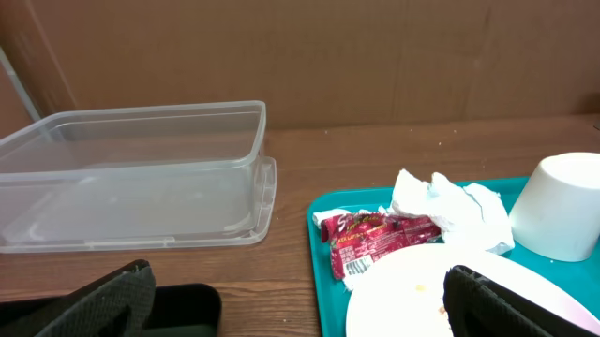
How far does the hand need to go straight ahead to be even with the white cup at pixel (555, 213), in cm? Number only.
16
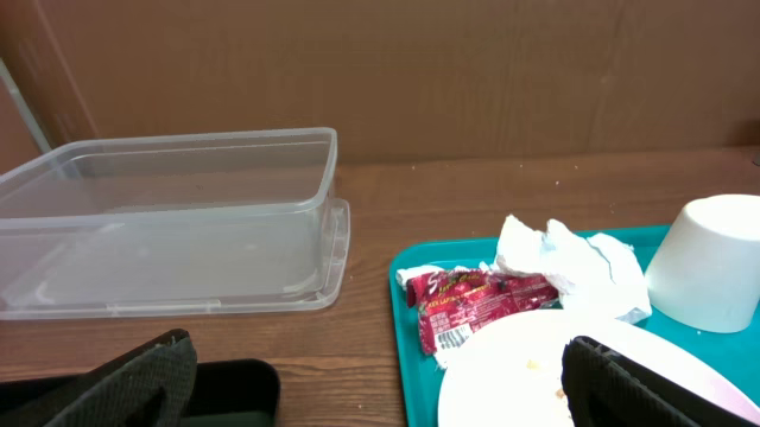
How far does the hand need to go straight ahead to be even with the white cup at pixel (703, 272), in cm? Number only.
16
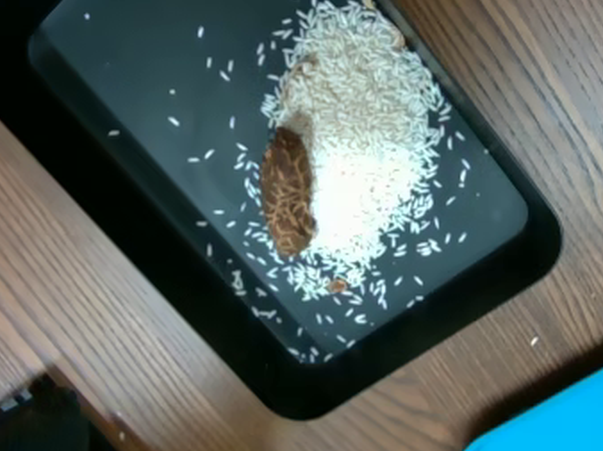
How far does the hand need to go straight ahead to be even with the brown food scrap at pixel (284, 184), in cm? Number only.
20
